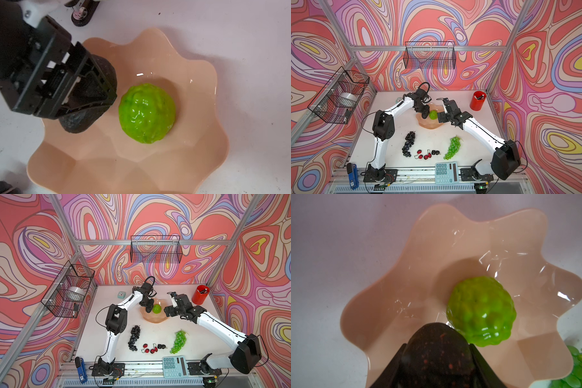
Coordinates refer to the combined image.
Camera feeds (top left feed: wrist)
* **estimated width of the lime-green ball located at [147, 113]:** 7.1 centimeters
* **the dark avocado located at [78, 123] distance to camera:** 22.7 centimeters
* **the dark avocado located at [78, 123] → the lime-green ball located at [147, 113] length:** 8.4 centimeters
